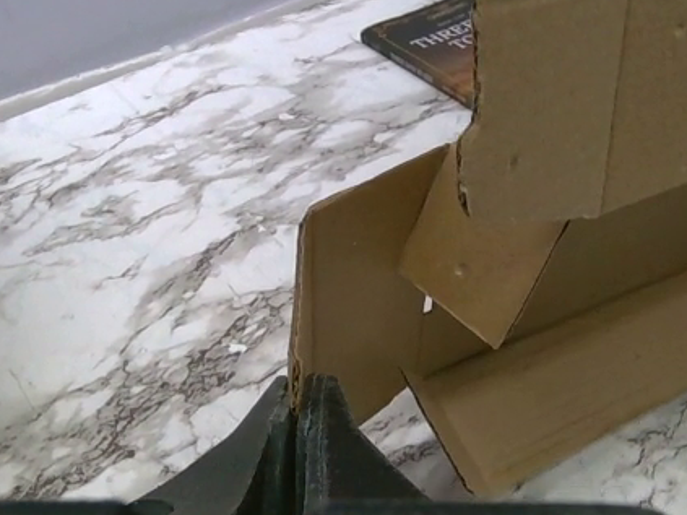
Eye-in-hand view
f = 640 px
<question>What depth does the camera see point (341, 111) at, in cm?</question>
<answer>Around 44.8 cm.</answer>
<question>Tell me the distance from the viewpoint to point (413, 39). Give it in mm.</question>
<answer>Around 501 mm.</answer>
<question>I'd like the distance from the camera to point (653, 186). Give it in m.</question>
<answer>Around 0.148 m.</answer>
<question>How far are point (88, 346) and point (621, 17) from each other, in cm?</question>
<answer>Around 26.8 cm.</answer>
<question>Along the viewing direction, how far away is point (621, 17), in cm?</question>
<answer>Around 12.4 cm.</answer>
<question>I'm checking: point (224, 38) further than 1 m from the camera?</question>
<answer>Nope.</answer>
